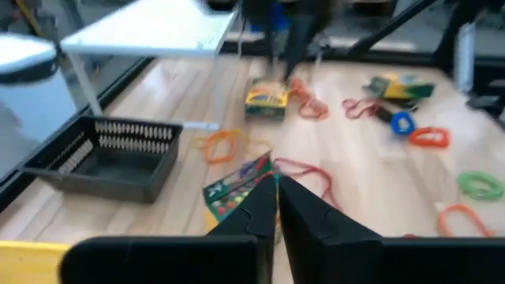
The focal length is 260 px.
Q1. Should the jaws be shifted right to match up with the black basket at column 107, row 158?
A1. No.

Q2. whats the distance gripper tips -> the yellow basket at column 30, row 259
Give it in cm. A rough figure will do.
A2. 24 cm.

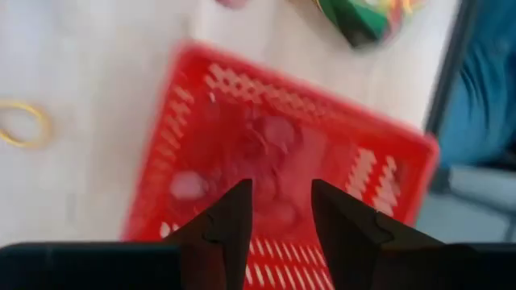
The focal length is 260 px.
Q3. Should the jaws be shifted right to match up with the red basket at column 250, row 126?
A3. No.

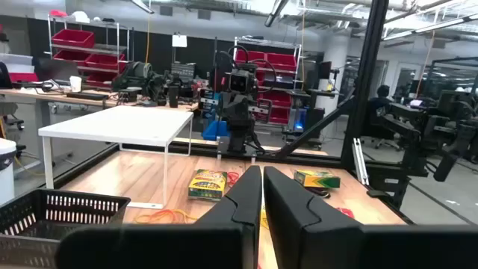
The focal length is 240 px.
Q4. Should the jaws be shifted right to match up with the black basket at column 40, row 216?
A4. No.

